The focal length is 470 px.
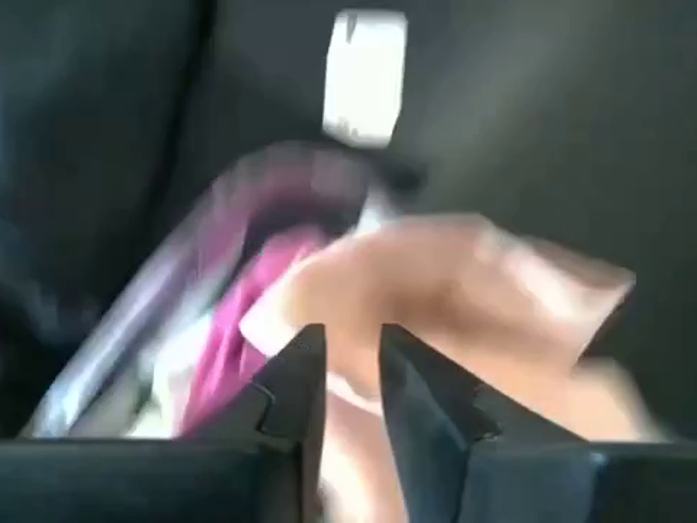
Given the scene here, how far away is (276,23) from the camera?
224 mm

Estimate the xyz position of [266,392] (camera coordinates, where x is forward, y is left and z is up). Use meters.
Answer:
(0.070, 0.012, -0.020)

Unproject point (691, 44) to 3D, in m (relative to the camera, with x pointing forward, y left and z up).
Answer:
(0.229, -0.158, 0.101)

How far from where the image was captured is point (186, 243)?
0.719 feet

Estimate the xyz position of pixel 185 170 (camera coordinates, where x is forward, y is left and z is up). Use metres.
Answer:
(0.222, 0.079, 0.044)

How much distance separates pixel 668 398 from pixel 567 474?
24.2cm

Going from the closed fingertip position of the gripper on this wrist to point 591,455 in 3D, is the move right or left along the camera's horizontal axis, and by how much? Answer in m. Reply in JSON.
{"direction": "right", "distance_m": 0.018}

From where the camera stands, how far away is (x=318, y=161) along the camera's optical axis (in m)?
0.227

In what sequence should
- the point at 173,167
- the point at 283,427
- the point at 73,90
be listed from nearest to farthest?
the point at 283,427 → the point at 73,90 → the point at 173,167

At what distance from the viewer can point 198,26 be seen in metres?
0.220

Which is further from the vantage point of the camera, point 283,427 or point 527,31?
point 527,31

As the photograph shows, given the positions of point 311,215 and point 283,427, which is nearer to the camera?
point 283,427

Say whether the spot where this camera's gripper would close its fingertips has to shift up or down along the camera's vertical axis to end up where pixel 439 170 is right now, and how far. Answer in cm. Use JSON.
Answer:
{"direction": "up", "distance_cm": 6.3}

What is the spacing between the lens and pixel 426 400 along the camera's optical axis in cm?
7.4

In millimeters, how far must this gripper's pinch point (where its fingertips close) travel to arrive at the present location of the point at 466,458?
51

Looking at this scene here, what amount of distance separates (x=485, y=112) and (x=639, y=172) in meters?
0.078

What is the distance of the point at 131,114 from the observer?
0.203 metres

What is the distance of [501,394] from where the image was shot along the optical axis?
74mm

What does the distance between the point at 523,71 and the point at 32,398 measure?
0.269m

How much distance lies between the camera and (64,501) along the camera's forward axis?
0.113 feet

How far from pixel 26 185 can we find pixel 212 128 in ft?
0.275

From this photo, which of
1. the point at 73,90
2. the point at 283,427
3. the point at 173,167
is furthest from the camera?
the point at 173,167

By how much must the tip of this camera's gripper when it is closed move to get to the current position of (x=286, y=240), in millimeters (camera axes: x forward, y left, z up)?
(118, 32, 30)

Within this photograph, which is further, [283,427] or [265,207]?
[265,207]

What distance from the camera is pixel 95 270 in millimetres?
200

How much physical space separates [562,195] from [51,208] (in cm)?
23.0

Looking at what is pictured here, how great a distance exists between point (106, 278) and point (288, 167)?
9.8 centimetres
